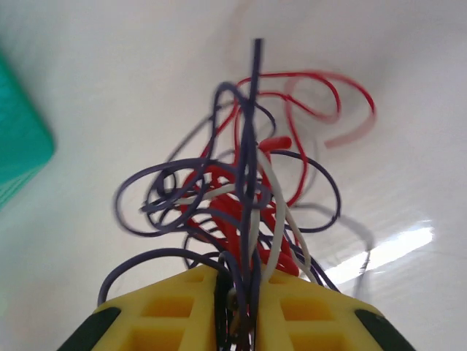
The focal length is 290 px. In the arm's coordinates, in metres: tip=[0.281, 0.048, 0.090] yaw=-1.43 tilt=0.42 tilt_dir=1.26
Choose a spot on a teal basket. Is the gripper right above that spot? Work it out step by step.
Teal basket: pixel (26, 145)
Going straight down, the gripper lands at: (286, 198)
Error right in the image ≈ -0.177 m
Error up in the image ≈ 0.021 m
Image right, in the arm's axes = (cos(yaw), sin(yaw)) = (cos(-1.43), sin(-1.43)) = (0.140, -0.990)
Image up, in the arm's axes = (-sin(yaw), cos(yaw)) = (0.990, 0.140)
Move = error right × image right + error up × image up = -0.177 × (0.140, -0.990) + 0.021 × (0.990, 0.140) = (-0.004, 0.178) m
New position = tip + move = (0.281, 0.048) + (-0.004, 0.178) = (0.277, 0.226) m
Distance to move = √((-0.004)² + 0.178²) = 0.178 m
Lined up (within 0.02 m)? 0.178 ≥ 0.02, so no
